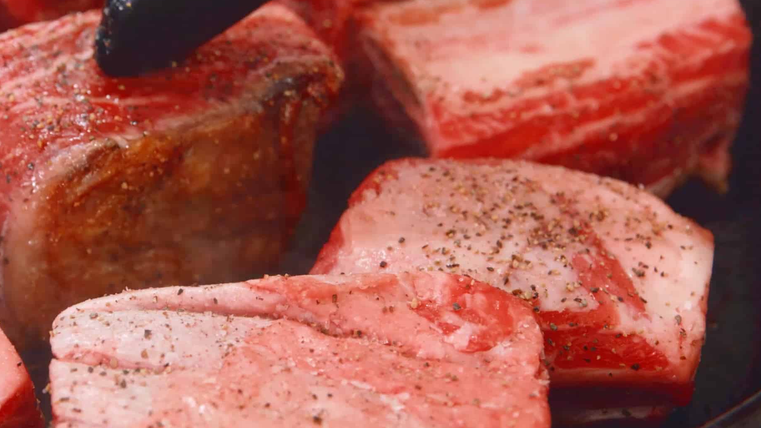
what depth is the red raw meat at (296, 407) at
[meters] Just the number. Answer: 0.357
